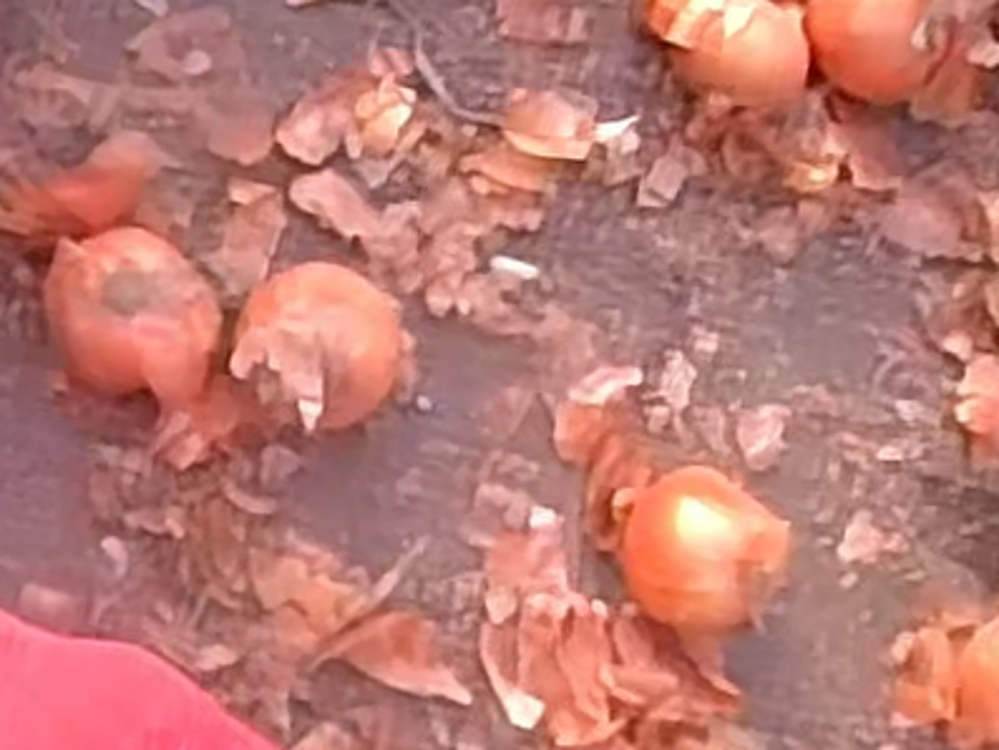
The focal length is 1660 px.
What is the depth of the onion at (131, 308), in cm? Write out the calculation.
Edge pixels: (131, 226), (131, 393)
Actual size ≈ 8.6 cm
Size in pixels = 393 − 226 = 167 px
Distance = focal length × actual size ÷ size in pixels = 1660 × 8.6 ÷ 167 = 85.5 cm
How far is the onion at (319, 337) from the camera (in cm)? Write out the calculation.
Edge pixels: (230, 350), (412, 349)
Actual size ≈ 9.5 cm
Size in pixels = √((412 − 230)² + (350 − 349)²) = 182 px
Distance = focal length × actual size ÷ size in pixels = 1660 × 9.5 ÷ 182 = 86.6 cm
